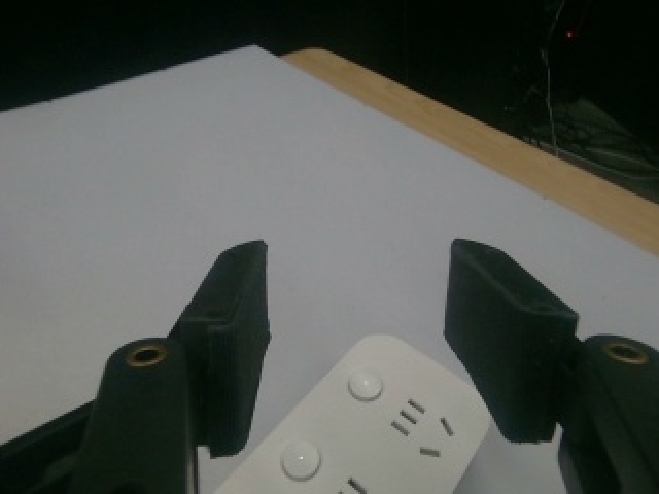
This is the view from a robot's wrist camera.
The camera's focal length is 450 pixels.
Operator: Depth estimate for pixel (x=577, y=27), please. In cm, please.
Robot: 160.6 centimetres
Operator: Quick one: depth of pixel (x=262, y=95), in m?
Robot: 0.473 metres
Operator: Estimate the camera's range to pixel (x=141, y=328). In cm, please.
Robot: 25.1 centimetres
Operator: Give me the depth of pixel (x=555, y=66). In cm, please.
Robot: 171.8 centimetres
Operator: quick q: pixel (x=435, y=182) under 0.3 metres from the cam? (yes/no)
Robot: no
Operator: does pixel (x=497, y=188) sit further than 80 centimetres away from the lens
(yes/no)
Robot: no
